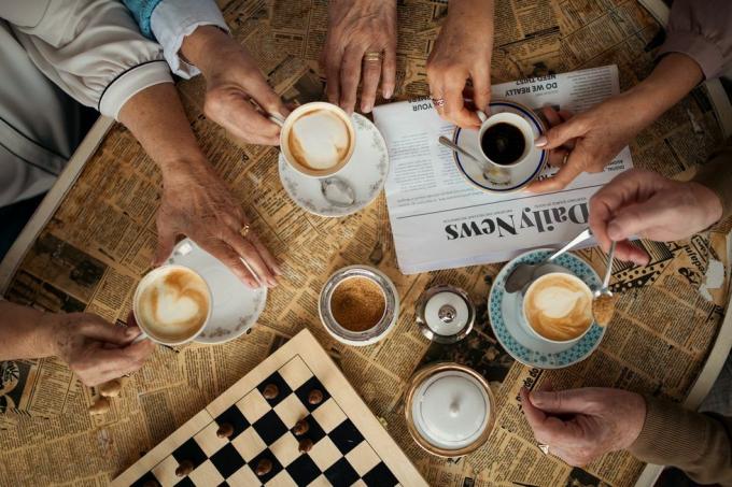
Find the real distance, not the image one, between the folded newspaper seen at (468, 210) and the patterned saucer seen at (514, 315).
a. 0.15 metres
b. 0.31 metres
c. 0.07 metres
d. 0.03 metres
a

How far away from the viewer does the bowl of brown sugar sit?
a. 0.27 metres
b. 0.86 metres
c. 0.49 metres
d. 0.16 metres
b

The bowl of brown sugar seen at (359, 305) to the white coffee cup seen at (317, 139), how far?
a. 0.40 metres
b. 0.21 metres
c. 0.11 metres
b

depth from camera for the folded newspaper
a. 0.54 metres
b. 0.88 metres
b

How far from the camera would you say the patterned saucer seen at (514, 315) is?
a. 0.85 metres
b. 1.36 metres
a

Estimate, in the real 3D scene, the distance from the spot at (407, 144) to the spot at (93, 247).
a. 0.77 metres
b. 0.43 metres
b

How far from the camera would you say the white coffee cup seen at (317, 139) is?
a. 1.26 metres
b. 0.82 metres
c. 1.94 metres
b

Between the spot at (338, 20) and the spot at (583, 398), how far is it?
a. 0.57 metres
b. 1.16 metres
a

